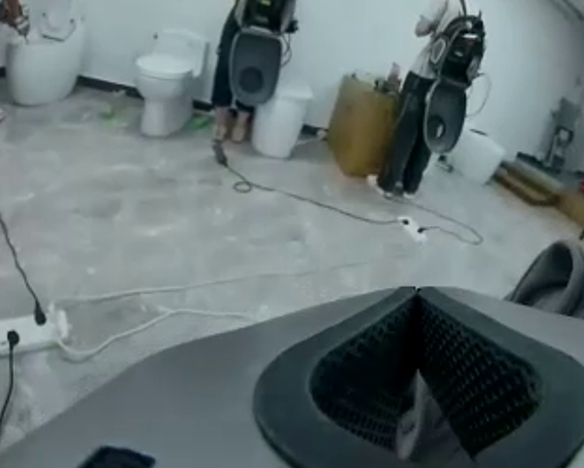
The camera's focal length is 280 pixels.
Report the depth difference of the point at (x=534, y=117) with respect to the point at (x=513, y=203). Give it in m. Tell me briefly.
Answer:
Estimated 0.36 m.
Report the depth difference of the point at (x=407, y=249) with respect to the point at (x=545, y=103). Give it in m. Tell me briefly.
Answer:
Estimated -1.05 m.
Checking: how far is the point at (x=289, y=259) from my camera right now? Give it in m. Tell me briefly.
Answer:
Around 1.23 m.
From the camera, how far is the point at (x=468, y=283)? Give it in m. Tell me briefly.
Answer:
Close to 1.23 m.
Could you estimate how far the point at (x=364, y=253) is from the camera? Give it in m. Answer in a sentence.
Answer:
The depth is 1.32 m.
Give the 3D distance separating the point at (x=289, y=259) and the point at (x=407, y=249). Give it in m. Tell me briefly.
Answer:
Roughly 0.60 m in a straight line.
